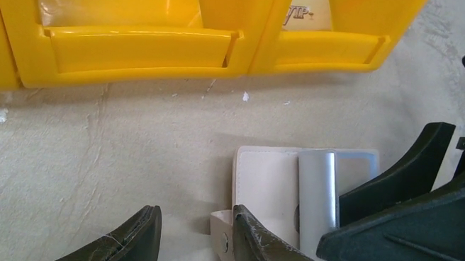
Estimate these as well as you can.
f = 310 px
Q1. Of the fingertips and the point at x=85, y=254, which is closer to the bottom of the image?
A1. The point at x=85, y=254

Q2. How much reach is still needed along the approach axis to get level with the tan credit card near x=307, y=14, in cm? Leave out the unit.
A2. 16.7

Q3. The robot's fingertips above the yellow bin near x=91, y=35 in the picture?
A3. No

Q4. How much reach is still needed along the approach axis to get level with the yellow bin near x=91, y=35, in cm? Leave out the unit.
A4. 5.1

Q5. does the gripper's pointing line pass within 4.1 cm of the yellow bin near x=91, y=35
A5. No

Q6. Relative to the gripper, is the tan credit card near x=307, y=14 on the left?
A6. No

